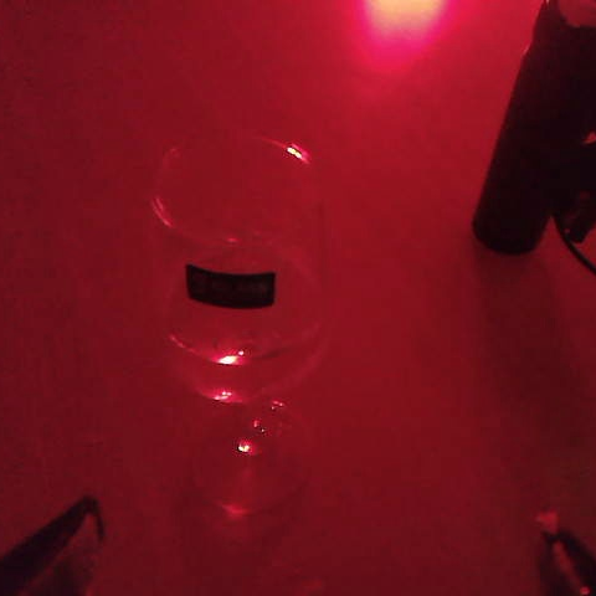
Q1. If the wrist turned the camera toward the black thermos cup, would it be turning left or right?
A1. right

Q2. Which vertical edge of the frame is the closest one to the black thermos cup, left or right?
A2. right

